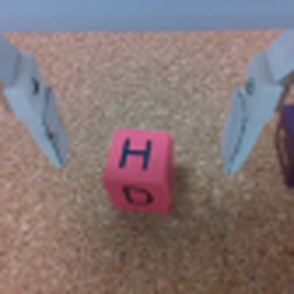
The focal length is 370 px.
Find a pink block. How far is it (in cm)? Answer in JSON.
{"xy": [141, 173], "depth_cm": 19.7}
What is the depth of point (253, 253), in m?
0.21
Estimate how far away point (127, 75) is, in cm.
30.4
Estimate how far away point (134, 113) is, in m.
0.28
